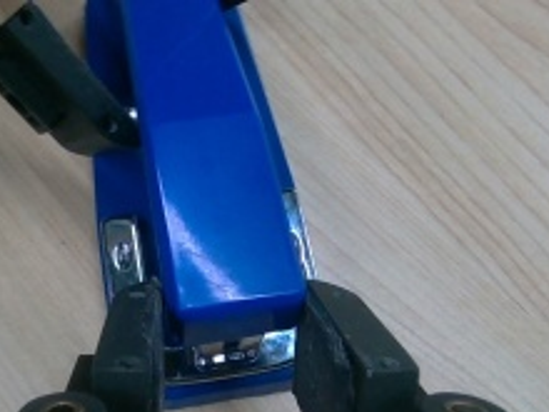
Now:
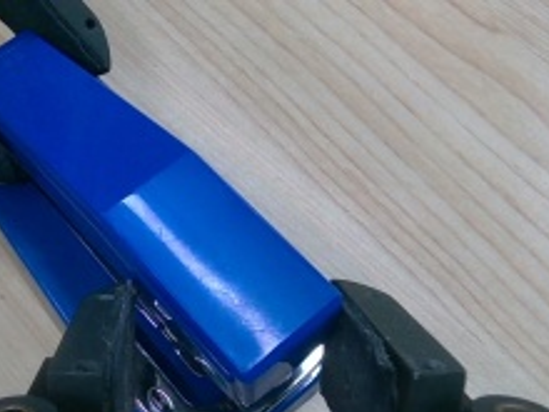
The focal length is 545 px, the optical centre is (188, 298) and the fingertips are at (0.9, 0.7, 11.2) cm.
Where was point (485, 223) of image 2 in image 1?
[533, 197]
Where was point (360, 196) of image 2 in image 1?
[413, 164]
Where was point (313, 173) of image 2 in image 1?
[368, 140]
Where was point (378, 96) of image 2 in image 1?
[434, 69]
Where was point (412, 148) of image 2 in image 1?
[466, 122]
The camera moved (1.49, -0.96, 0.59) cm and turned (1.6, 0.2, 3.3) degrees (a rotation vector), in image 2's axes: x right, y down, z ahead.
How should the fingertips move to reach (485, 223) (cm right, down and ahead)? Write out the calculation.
Same point in image 1: (533, 197)
Lens distortion: small
Corrected for the turn = (533, 197) rotated by (-1.6, -0.2, -3.3) degrees = (523, 193)
Disparity in x = 523 − 485 = 38 px
Pixels from centre = 523 − 188 = 335 px
Depth = (focal length × move right − pixels from centre × move ahead) ÷ disparity = (545 × 1.49 − 335 × 0.59) ÷ 38 = (812.05 − 197.65) ÷ 38 = 614.4 ÷ 38 = 16.2 cm
Right of the camera = (x − centre x) × depth ÷ focal length = (485 − 188) × 16.2 ÷ 545 = 8.8 cm
Down from the camera = (y − centre y) × depth ÷ focal length = (223 − 298) × 16.2 ÷ 545 = -2.2 cm
From the fingertips = (right, down, depth) − fingertips = (8.8, -2.2, 16.2) − (0.9, 0.7, 11.2) = (7.9, -2.9, 5.0) cm
Would closing now pinch that exact spot? no
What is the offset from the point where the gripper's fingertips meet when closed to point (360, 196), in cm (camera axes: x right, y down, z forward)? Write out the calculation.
Same point in image 1: (413, 164)
Lens distortion: small
Corrected for the turn = (413, 164) rotated by (-1.6, -0.2, -3.3) degrees = (402, 168)
Disparity in x = 402 − 360 = 42 px
Pixels from centre = 402 − 188 = 214 px
Depth = (focal length × move right − pixels from centre × move ahead) ÷ disparity = (545 × 1.49 − 214 × 0.59) ÷ 42 = (812.05 − 126.26) ÷ 42 = 685.79 ÷ 42 = 16.3 cm
Right of the camera = (x − centre x) × depth ÷ focal length = (360 − 188) × 16.3 ÷ 545 = 5.1 cm
Down from the camera = (y − centre y) × depth ÷ focal length = (196 − 298) × 16.3 ÷ 545 = -3.1 cm
From the fingertips = (right, down, depth) − fingertips = (5.1, -3.1, 16.3) − (0.9, 0.7, 11.2) = (4.2, -3.8, 5.1) cm
Would closing now pinch that exact spot? no
